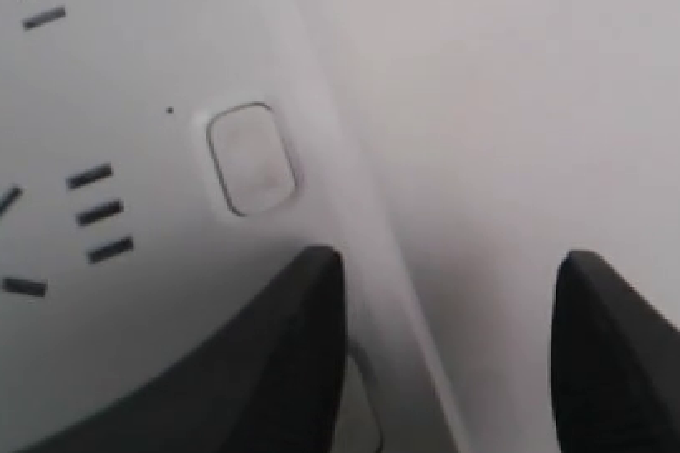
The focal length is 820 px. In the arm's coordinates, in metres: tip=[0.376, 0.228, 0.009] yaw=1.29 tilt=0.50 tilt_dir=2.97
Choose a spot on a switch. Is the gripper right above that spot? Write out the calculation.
Switch: pixel (249, 155)
Spot straight below the gripper: (452, 334)
Gap right in the image ≈ -0.034 m
Gap up in the image ≈ 0.030 m
Image right, in the arm's axes = (cos(yaw), sin(yaw)) = (cos(1.29), sin(1.29)) = (0.277, 0.961)
Image up, in the arm's axes = (-sin(yaw), cos(yaw)) = (-0.961, 0.277)
Move = gap right × image right + gap up × image up = -0.034 × (0.277, 0.961) + 0.030 × (-0.961, 0.277) = (-0.038, -0.024) m
Goal = tip + move = (0.376, 0.228) + (-0.038, -0.024) = (0.338, 0.204) m
Length of the move = √((-0.038)² + (-0.024)²) = 0.045 m
Lined up (within 0.02 m)? 0.045 ≥ 0.02, so no
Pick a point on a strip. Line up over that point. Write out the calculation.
Strip: pixel (14, 193)
Spot straight below the gripper: (452, 334)
Gap right in the image ≈ -0.069 m
Gap up in the image ≈ 0.023 m
Image right, in the arm's axes = (cos(yaw), sin(yaw)) = (cos(1.29), sin(1.29)) = (0.277, 0.961)
Image up, in the arm's axes = (-sin(yaw), cos(yaw)) = (-0.961, 0.277)
Move = gap right × image right + gap up × image up = -0.069 × (0.277, 0.961) + 0.023 × (-0.961, 0.277) = (-0.041, -0.060) m
Goal = tip + move = (0.376, 0.228) + (-0.041, -0.060) = (0.335, 0.168) m
Length of the move = √((-0.041)² + (-0.060)²) = 0.073 m
Lined up to begin with (within 0.02 m)? 0.073 ≥ 0.02, so no
